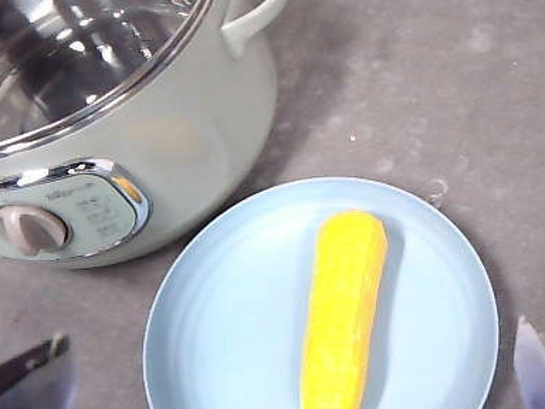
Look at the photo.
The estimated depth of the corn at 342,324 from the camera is 33.8 centimetres.
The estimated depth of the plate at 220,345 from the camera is 38.1 centimetres.
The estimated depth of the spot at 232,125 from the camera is 39.2 centimetres.
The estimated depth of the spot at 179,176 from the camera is 37.9 centimetres.
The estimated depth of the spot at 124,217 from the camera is 36.9 centimetres.
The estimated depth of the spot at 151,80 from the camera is 33.5 centimetres.
